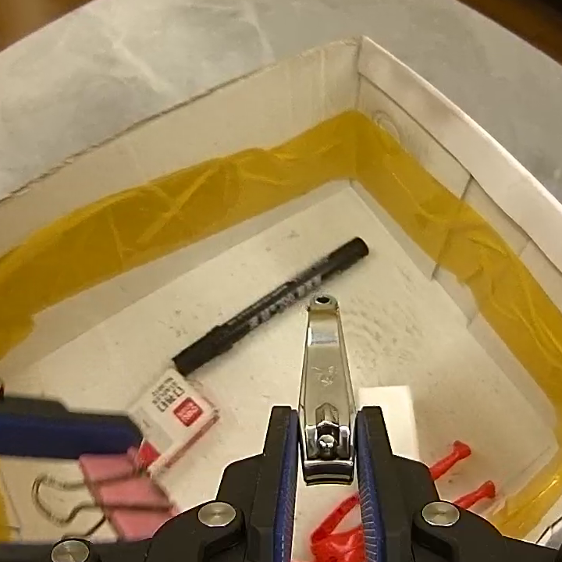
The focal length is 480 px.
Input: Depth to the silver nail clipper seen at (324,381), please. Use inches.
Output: The depth is 5.2 in.
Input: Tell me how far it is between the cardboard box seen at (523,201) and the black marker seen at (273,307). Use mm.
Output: It comes to 149 mm.
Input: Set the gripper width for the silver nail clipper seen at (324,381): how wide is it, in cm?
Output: About 1.4 cm.
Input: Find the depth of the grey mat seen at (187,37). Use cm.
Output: 42.7 cm from the camera.
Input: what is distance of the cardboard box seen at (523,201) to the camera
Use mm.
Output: The cardboard box seen at (523,201) sits about 187 mm away.
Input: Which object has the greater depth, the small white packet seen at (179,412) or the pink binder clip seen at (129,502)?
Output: The small white packet sits farther back.
